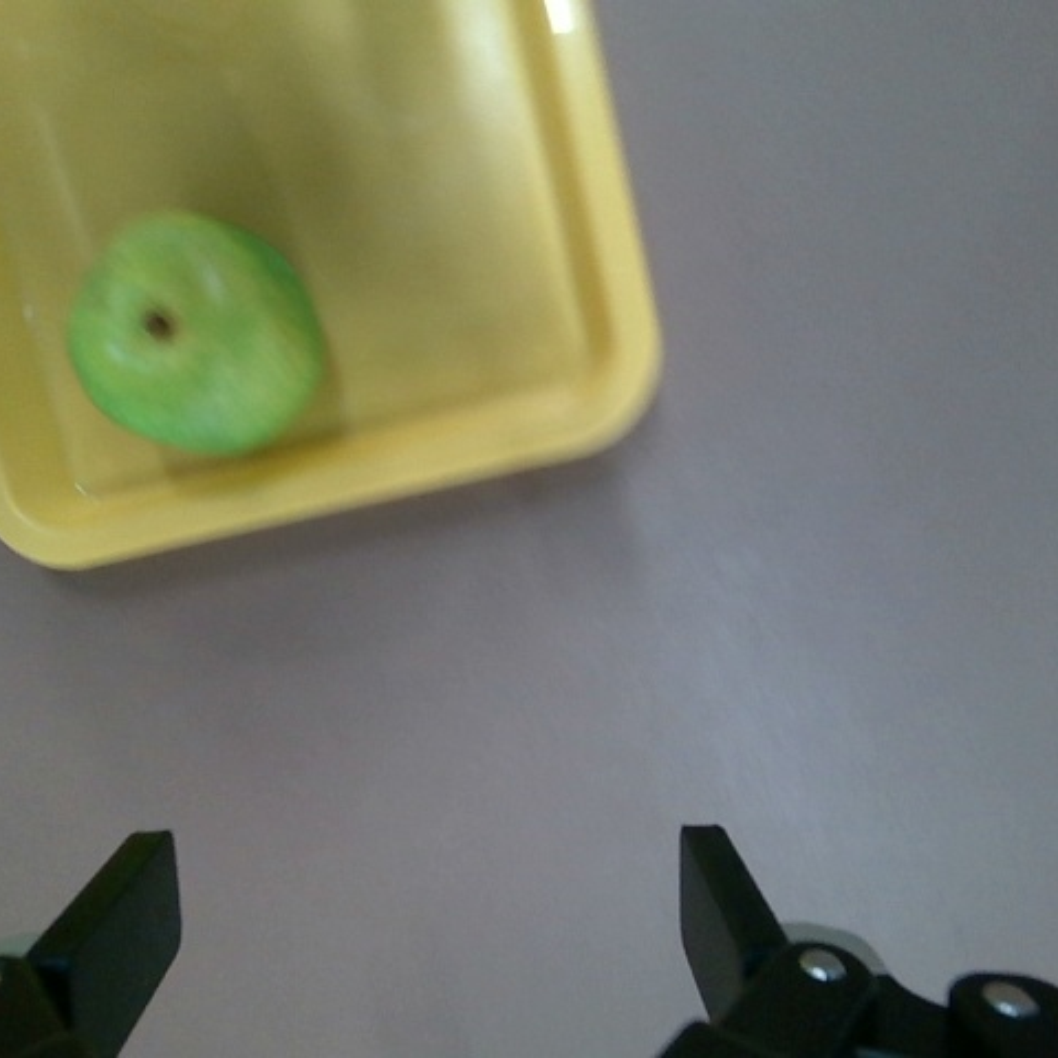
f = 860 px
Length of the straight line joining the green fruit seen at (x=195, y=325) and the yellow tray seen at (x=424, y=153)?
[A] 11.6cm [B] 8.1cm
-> A
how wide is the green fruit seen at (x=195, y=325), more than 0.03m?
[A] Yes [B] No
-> A
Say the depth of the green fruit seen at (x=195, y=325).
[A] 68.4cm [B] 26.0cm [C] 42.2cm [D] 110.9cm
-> B
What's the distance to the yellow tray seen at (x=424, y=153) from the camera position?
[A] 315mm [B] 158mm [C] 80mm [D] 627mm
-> A
